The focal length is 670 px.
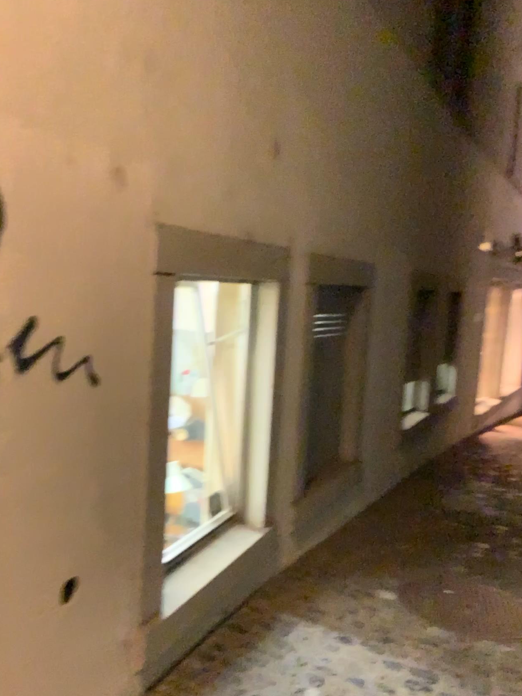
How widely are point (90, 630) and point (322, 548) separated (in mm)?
2102

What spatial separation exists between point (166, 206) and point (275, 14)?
1112mm

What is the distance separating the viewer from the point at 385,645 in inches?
107

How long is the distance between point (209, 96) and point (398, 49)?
95.8 inches

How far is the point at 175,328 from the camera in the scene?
214cm

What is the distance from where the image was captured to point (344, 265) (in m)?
3.66

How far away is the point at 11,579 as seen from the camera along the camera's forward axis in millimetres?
1533

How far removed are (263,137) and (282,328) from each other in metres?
0.86

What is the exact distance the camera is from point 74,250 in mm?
1643

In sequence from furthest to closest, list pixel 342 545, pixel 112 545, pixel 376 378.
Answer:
pixel 376 378
pixel 342 545
pixel 112 545

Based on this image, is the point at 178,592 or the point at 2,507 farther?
the point at 178,592

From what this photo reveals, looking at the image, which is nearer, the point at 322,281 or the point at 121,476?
the point at 121,476

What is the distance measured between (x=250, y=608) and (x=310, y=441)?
3.27ft

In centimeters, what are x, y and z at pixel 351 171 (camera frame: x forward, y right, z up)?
(357, 48, 93)

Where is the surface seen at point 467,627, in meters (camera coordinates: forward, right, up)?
(3.00, 0.92, -1.25)

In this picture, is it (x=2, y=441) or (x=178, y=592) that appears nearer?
(x=2, y=441)

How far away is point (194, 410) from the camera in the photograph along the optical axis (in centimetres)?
248

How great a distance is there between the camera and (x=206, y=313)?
3.23 m

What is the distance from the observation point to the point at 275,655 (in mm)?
2539

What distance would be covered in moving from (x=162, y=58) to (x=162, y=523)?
1408 mm

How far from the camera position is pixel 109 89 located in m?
1.70

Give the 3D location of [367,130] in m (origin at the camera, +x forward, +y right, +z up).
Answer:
(3.74, 0.58, 1.20)

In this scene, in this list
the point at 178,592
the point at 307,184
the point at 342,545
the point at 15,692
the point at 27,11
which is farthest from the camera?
the point at 342,545
